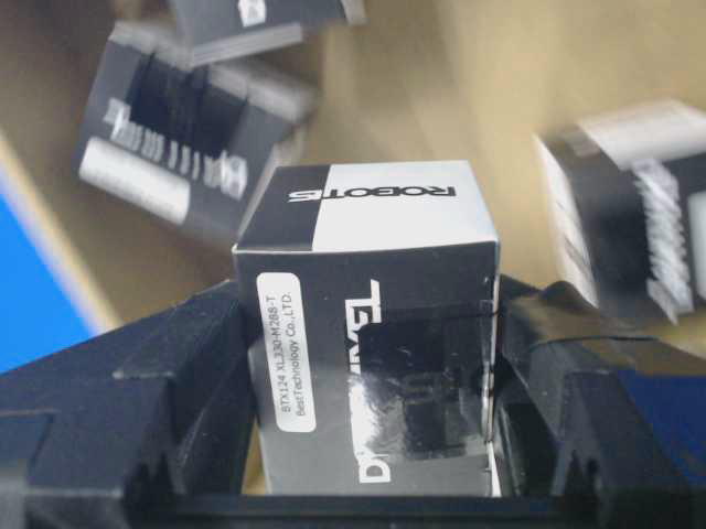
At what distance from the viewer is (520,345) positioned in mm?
113

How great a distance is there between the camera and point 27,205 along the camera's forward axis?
0.696 ft

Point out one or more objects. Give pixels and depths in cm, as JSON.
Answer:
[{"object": "box", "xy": [368, 331], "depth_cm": 12.6}]

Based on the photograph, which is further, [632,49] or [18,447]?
[632,49]

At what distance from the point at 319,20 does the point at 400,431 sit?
12.5cm

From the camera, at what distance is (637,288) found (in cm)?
22.3

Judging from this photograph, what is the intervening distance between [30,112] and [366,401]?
0.156 meters

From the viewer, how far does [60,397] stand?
0.084 m

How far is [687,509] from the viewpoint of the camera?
0.254 feet

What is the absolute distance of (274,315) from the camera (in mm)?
126

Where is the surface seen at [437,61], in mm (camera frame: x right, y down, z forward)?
(31, -76, 255)

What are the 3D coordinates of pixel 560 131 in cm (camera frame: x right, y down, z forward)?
(7.6, -5.1, 25.8)

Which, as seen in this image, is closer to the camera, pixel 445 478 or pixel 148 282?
pixel 445 478

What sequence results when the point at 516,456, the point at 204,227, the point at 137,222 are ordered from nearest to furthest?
the point at 516,456 → the point at 204,227 → the point at 137,222

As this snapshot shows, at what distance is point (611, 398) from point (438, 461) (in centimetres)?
6.0

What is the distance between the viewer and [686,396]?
0.083m

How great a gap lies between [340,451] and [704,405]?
7.4 cm

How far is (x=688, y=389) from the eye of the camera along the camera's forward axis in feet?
0.278
